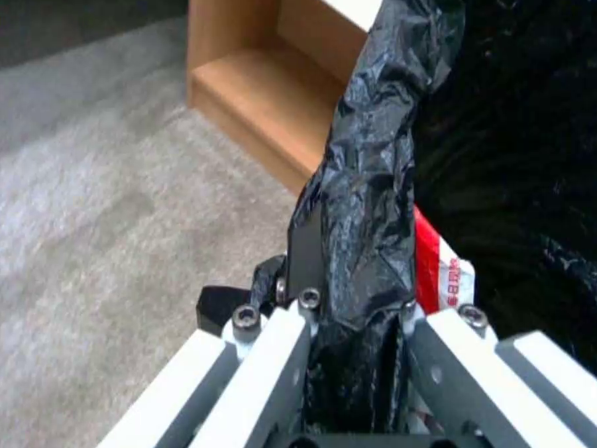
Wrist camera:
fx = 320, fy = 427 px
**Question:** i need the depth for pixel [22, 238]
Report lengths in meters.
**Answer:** 0.431

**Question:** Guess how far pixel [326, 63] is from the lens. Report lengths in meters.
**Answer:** 0.810

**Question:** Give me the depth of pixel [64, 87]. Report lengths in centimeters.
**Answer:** 59.6

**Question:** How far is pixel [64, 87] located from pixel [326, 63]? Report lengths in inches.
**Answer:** 21.9

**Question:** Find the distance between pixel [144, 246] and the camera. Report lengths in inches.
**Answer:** 18.9

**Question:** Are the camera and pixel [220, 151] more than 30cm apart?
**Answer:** Yes.

